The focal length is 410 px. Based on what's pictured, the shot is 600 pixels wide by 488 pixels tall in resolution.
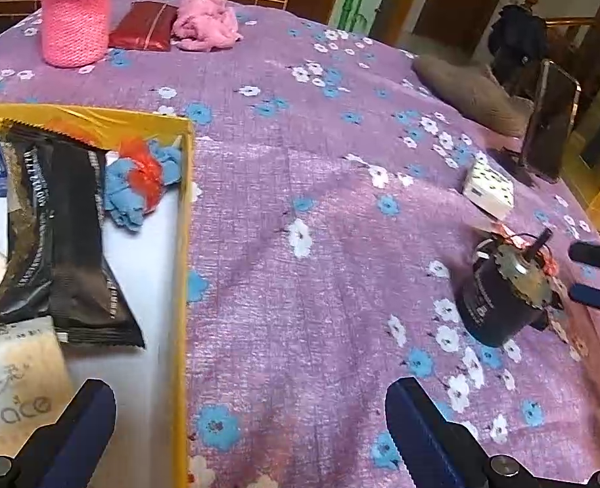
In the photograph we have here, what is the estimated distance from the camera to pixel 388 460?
0.188 m

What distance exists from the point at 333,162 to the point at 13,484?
0.333 meters

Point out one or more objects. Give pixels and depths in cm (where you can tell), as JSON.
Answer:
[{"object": "yellow box", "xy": [186, 246]}, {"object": "pink knit-covered bottle", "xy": [77, 2], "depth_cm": 30.3}, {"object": "toothed wheel", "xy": [501, 302], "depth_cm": 25.1}, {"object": "long black packet", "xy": [60, 233], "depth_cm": 15.8}, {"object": "fluffy pink cloth", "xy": [208, 25], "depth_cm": 45.0}, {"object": "red pouch", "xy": [142, 25], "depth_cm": 43.1}]

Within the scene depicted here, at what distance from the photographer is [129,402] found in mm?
167

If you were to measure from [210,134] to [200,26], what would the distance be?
21.5 centimetres

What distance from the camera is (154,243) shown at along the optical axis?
9.20 inches

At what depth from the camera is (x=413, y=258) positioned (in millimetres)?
302

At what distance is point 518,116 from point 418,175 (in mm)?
388

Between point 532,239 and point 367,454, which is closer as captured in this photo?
point 367,454

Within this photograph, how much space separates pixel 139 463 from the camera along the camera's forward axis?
150 mm

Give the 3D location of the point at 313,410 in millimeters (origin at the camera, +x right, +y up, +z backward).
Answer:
(8, -85, -196)

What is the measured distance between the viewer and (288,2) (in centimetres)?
108.8

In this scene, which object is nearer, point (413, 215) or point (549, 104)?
point (413, 215)

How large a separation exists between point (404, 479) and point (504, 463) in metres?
0.136

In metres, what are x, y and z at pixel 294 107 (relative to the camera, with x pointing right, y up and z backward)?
(-0.004, 0.141, -0.405)

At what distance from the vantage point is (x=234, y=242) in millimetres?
257

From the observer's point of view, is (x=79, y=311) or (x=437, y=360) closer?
(x=79, y=311)

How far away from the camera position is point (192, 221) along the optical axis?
25.8cm
